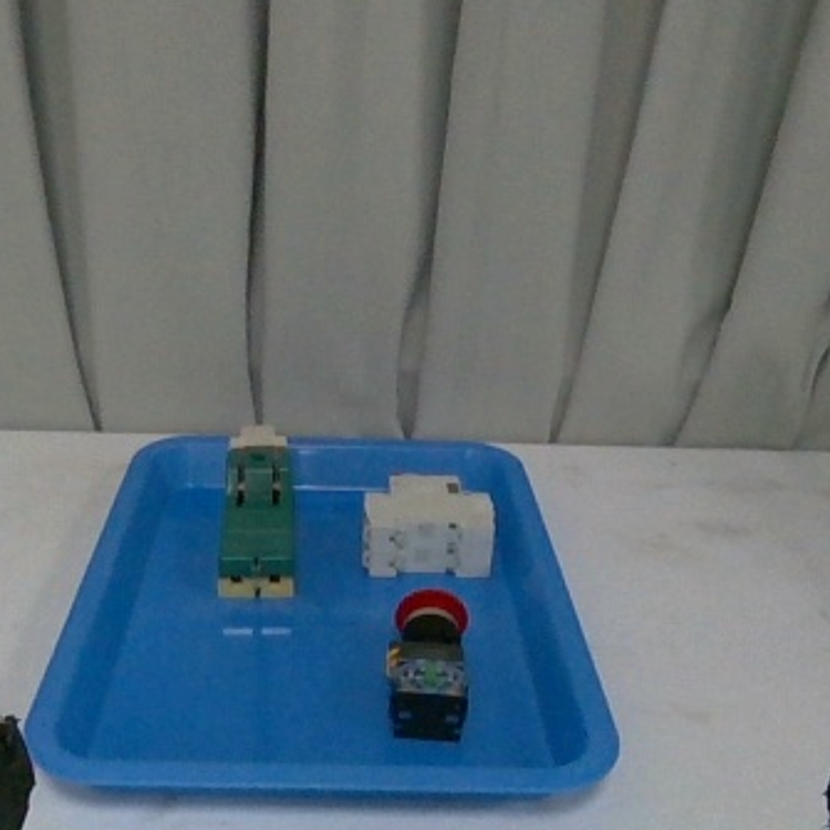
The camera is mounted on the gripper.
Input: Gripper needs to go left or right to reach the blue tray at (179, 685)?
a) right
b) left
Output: b
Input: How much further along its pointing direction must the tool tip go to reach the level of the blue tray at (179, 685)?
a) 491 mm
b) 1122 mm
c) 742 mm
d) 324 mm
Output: d
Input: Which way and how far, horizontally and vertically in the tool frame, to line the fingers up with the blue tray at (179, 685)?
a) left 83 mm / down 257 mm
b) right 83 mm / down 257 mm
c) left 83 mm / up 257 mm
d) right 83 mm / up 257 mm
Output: a
